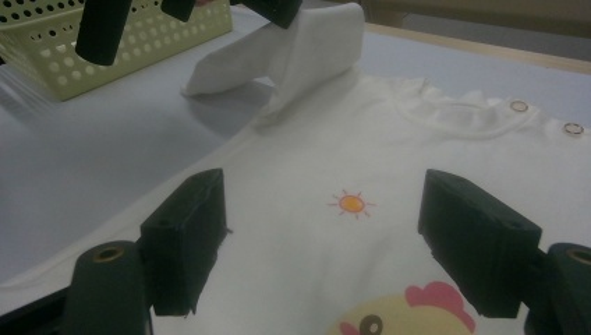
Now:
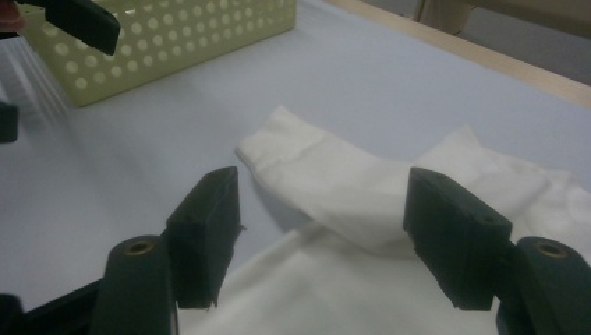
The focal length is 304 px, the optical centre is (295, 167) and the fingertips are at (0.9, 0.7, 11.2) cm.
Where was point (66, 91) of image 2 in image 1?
[50, 87]
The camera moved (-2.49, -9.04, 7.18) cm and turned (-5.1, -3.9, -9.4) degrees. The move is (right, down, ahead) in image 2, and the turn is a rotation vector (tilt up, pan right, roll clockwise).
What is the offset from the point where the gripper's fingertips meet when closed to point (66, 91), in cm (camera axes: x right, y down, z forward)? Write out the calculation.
In image 1: (50, 87)
Lens distortion: small
Without the rotation = (50, 87) rotated by (5.1, 3.9, 9.4) degrees = (93, 25)
Shift in y = 25 - 91 = -66 px
Pixels from centre = 25 - 167 = -142 px
Depth = (focal length · move down - pixels from centre · move ahead) / shift = (304 · (-9.04) - (-142) · 7.18) / (-66) = (-2748.16 - (-1019.56)) / (-66) = -1728.6 / (-66) = 26.2 cm
Right of the camera ≈ -20.0 cm
Down from the camera ≈ -6.7 cm
Offset = (right, down, depth) - fingertips = (-20.0, -6.7, 26.2) - (0.9, 0.7, 11.2) = (-20.9, -7.4, 15.0) cm
Between the fingers? no
